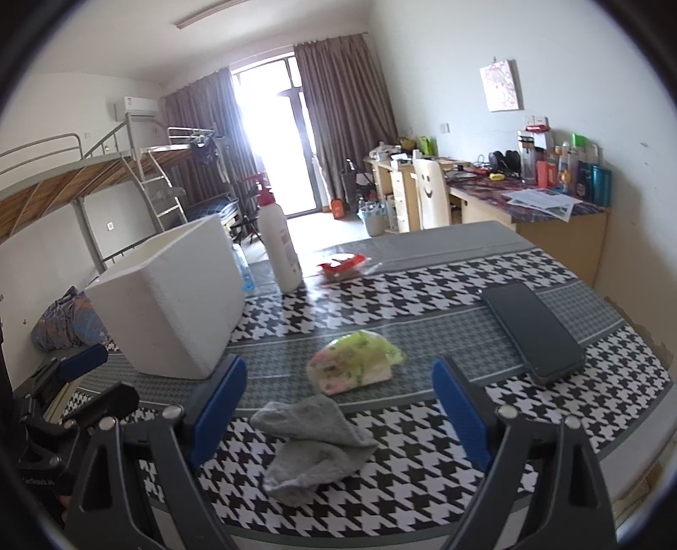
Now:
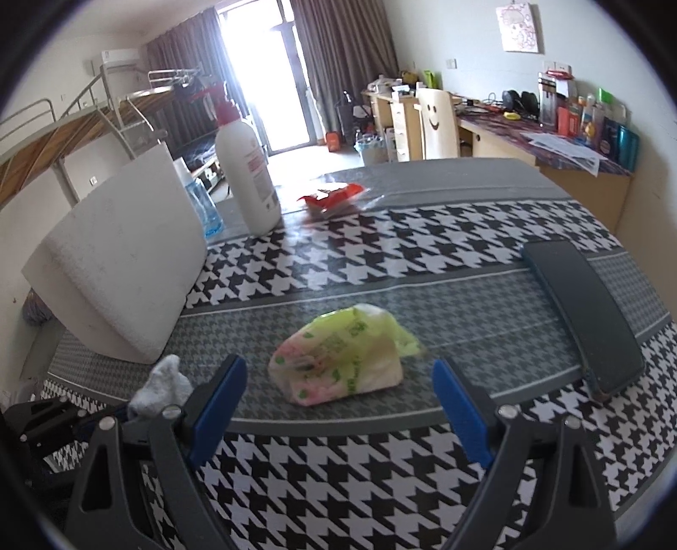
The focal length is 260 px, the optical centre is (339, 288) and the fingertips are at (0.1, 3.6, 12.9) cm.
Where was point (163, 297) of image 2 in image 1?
[216, 330]
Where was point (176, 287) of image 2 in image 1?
[224, 325]
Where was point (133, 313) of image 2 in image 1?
[197, 338]
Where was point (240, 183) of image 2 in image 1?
[275, 252]
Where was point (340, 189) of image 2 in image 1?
[348, 259]
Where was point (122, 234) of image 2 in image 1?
[191, 279]
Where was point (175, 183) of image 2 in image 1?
[225, 246]
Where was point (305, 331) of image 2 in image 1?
[330, 346]
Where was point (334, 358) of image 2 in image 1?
[348, 362]
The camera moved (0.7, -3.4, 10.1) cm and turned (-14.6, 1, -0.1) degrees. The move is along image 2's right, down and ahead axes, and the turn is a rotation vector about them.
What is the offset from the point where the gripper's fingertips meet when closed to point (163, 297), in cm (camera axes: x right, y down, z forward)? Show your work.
Same point in image 1: (216, 330)
Lens distortion: too large to triangulate
Depth by eye: about 21.6 cm
Right of the camera: about -17.6 cm
Down from the camera: about 0.9 cm
Offset = (right, down, depth) - fingertips = (-17.6, 0.9, 21.6) - (0.1, 3.6, 12.9) = (-17.7, -2.7, 8.7) cm
Would closing now pinch that exact spot? no
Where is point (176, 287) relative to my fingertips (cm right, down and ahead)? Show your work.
Same point in image 1: (224, 325)
Lens distortion: too large to triangulate
Depth by eye: about 23.8 cm
Right of the camera: about -17.3 cm
Down from the camera: about -0.1 cm
Offset = (right, down, depth) - fingertips = (-17.3, -0.1, 23.8) - (0.1, 3.6, 12.9) = (-17.4, -3.7, 10.9) cm
Would closing now pinch that exact spot? no
